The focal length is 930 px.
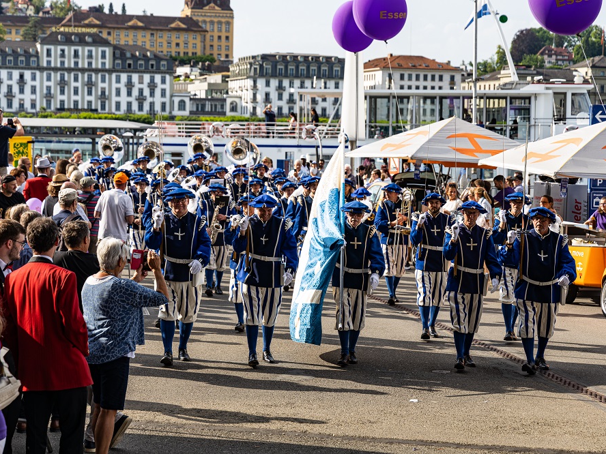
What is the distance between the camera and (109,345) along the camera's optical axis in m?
6.17

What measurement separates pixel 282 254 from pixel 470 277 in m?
2.02

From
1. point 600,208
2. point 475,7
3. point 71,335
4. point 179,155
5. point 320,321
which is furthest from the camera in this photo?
point 179,155

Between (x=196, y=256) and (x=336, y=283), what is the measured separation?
165 cm

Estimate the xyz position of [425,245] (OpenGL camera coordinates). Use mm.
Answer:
(1559, -230, -11845)

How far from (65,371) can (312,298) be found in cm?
438

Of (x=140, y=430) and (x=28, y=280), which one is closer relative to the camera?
(x=28, y=280)

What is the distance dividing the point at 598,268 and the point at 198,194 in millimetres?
6165

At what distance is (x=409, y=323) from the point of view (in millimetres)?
12480

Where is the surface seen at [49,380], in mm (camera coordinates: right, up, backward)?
(-1476, -896, -5453)

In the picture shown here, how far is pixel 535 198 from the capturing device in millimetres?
17637

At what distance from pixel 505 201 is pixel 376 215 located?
207 cm

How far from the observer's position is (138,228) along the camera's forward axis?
1425 cm

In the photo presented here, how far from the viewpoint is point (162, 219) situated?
31.7 feet

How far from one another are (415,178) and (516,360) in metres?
15.8

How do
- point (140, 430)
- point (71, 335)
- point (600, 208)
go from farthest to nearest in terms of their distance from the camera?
point (600, 208) → point (140, 430) → point (71, 335)

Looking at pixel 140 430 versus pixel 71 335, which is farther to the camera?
pixel 140 430

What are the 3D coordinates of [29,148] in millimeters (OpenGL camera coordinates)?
(-5633, 1611, -19308)

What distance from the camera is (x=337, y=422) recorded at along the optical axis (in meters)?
7.54

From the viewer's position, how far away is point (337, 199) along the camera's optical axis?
397 inches

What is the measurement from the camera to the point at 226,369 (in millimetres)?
9380

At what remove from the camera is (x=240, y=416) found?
764 centimetres

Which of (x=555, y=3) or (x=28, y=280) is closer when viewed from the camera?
(x=28, y=280)
